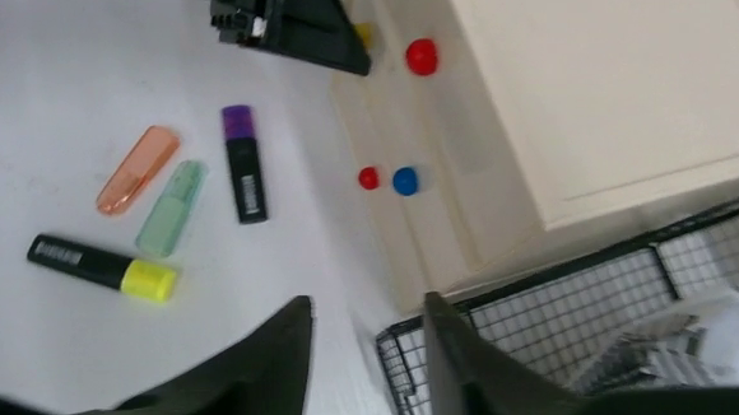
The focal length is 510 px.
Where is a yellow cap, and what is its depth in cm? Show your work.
Position in the image: (147, 280)
Opposite edges: (125, 274), (172, 288)
Span in the image = sqrt((172 - 125)^2 + (288 - 274)^2) = 49 px
True span ≈ 3.5 cm
Distance = focal length * true span / span in the image = 510 * 3.5 / 49 = 36.4 cm
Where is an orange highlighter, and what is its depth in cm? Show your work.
Position in the image: (149, 154)
Opposite edges: (103, 213), (169, 130)
Span in the image = sqrt((169 - 103)^2 + (213 - 130)^2) = 106 px
True span ≈ 8.5 cm
Distance = focal length * true span / span in the image = 510 * 8.5 / 106 = 40.9 cm
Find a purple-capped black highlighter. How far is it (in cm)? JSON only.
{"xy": [240, 135], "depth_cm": 42.3}
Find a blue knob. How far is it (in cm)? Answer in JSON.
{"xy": [404, 180], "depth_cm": 32.3}
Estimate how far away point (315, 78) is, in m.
0.473
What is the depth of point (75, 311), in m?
0.372
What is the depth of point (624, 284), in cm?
47.6
